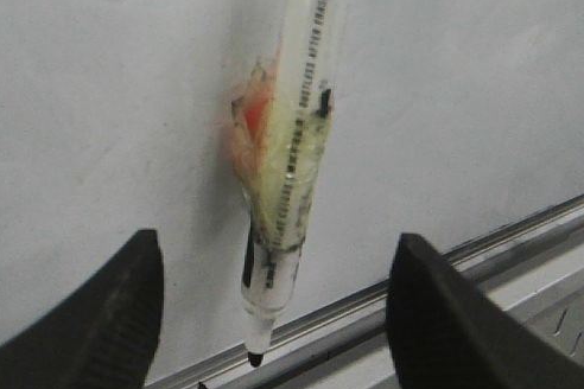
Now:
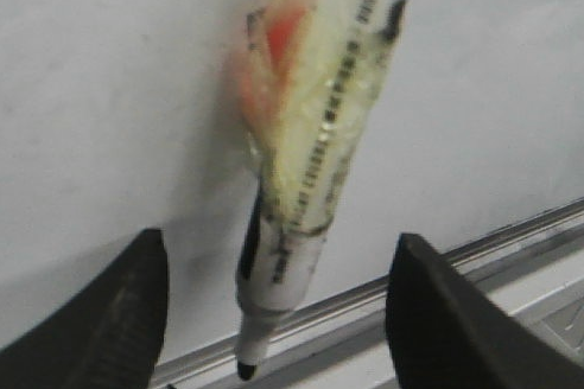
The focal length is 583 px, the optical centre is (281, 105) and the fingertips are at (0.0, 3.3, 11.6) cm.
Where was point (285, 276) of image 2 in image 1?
[275, 282]
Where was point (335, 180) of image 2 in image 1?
[300, 211]
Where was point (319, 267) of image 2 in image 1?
[299, 275]
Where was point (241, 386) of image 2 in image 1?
[257, 383]
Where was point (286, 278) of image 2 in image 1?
[275, 284]
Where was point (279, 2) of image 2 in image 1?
[251, 93]
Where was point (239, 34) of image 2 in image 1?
[227, 115]
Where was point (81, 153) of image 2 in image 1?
[126, 204]
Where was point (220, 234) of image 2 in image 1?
[229, 258]
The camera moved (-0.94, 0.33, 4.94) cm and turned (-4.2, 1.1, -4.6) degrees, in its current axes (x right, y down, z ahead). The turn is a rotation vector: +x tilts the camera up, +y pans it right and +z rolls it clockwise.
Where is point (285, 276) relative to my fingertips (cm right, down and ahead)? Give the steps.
Match in image 1: (275, 282)
Lens distortion: small
Corrected for the turn = (275, 282) rotated by (4.2, -1.1, 4.6) degrees = (252, 235)
Parallax in y = 235 - 276 = -41 px
Pixels from centre = 235 - 105 = 130 px
Depth = (focal length · move down - pixels from centre · move ahead) / parallax = (583 · 0.33 - 130 · 4.94) / (-41) = (192.39 - 642.2) / (-41) = -449.81 / (-41) = 11.0 cm
Right of the camera = (x - centre x) · depth / focal length = (285 - 281) · 11.0 / 583 = 0.1 cm
Down from the camera = (y - centre y) · depth / focal length = (276 - 105) · 11.0 / 583 = 3.2 cm
From the fingertips = (right, down, depth) - fingertips = (0.1, 3.2, 11.0) - (0.0, 3.3, 11.6) = (0.1, -0.1, -0.6) cm
Between the fingers? yes
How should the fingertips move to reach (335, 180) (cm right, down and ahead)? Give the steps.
Match in image 1: (300, 211)
Lens distortion: small
Corrected for the turn = (300, 211) rotated by (4.2, -1.1, 4.6) degrees = (282, 168)
Parallax in x = 282 - 335 = -53 px
Pixels from centre = 282 - 281 = 1 px
Depth = (focal length · move right - pixels from centre · move ahead) / parallax = (583 · (-0.94) - 1 · 4.94) / (-53) = (-548.02 - 4.94) / (-53) = -552.96 / (-53) = 10.4 cm
Right of the camera = (x - centre x) · depth / focal length = (335 - 281) · 10.4 / 583 = 1.0 cm
Down from the camera = (y - centre y) · depth / focal length = (180 - 105) · 10.4 / 583 = 1.3 cm
From the fingertips = (right, down, depth) - fingertips = (1.0, 1.3, 10.4) - (0.0, 3.3, 11.6) = (1.0, -2.0, -1.2) cm
Between the fingers? no
